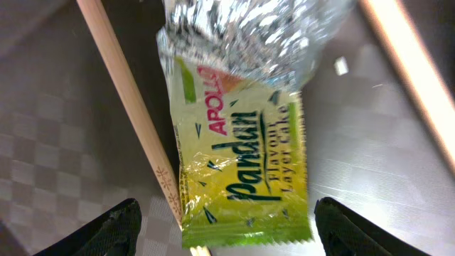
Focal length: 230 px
Could you tell me the side and height adjustment to line the gripper up with the silver wrapper?
=> Right: 0.4 inches; up: 2.5 inches
How far is it, along the gripper's heading, from the fingertips to the silver wrapper?
=> 0.7 inches
